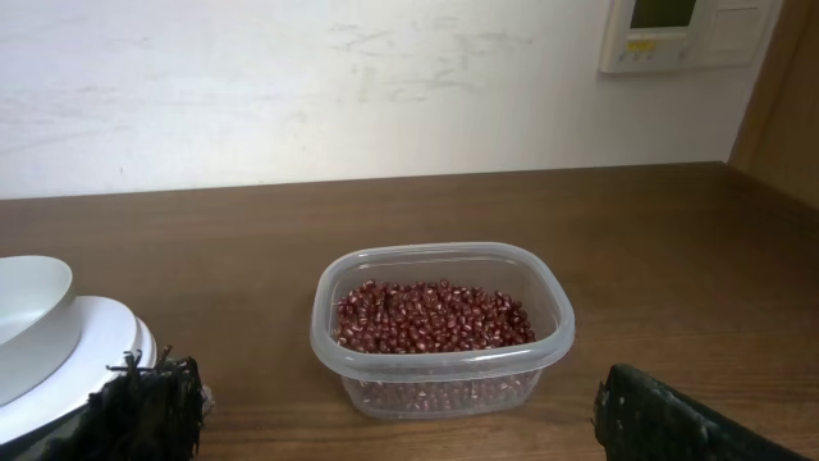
From the viewpoint of this photo, the white bowl @ (41, 325) is 244 mm away.
Measured left/right from the fingertips, the white bowl @ (41, 325) sits 217 mm left.
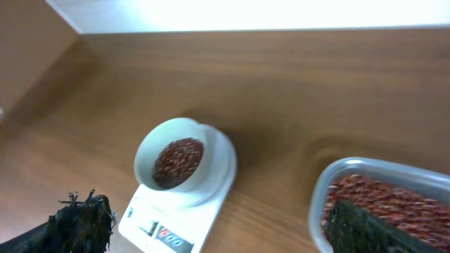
From the viewpoint of this photo, the scale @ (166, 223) is 352 mm away.
Measured left/right from the fingertips, the white bowl @ (178, 128) sits 76 mm left.
